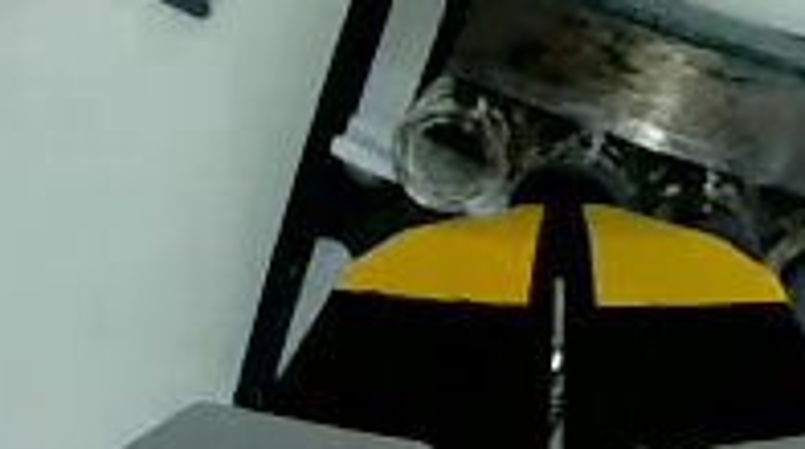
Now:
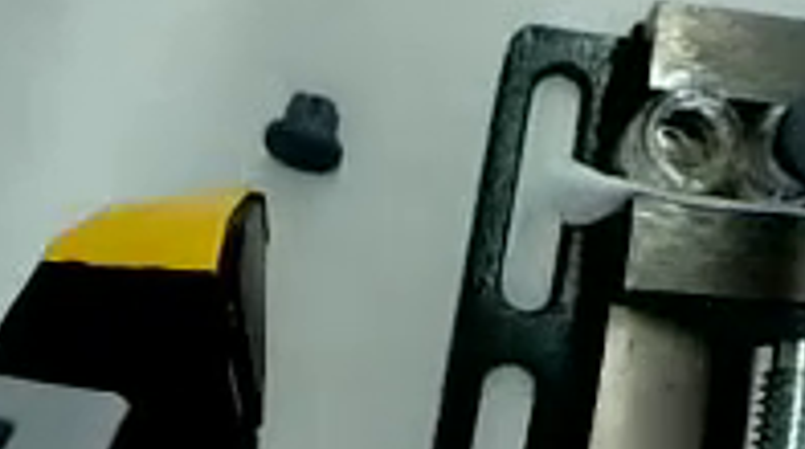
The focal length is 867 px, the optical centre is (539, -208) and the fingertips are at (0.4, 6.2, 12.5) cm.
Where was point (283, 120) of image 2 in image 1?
out of view
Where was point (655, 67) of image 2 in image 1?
[457, 46]
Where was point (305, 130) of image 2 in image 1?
out of view
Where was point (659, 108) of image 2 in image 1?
[443, 106]
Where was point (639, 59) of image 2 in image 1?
[463, 13]
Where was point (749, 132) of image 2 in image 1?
[542, 153]
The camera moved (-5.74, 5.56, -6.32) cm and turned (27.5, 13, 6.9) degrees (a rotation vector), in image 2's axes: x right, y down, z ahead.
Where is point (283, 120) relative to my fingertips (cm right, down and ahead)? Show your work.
In image 1: out of view, so can't triangulate
Depth ≈ 18.3 cm
Right of the camera ≈ -5.9 cm
Down from the camera ≈ 7.5 cm
From the fingertips = (right, down, depth) − fingertips = (-5.9, 7.5, 18.3) − (0.4, 6.2, 12.5) = (-6.3, 1.3, 5.8) cm
Would closing now pinch that exact spot? no
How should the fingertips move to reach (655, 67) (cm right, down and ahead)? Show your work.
In image 1: (457, 46)
Lens distortion: small
Without the rotation = (457, 46) rotated by (-27.5, -13, -6.9) degrees = (258, 689)
Disparity in y = 689 − 67 = 622 px
Pixels from centre = 689 − (-208) = 897 px
Depth = (focal length × move down − pixels from centre × move ahead) / disparity = (867 × 5.56 − 897 × (-6.32)) / 622 = (4820.52 − (-5669.04)) / 622 = 10489.56 / 622 = 16.9 cm
Right of the camera ≈ 2.4 cm
Down from the camera ≈ 5.6 cm
From the fingertips = (right, down, depth) − fingertips = (2.4, 5.6, 16.9) − (0.4, 6.2, 12.5) = (2.0, -0.6, 4.4) cm
Would closing now pinch that exact spot? no
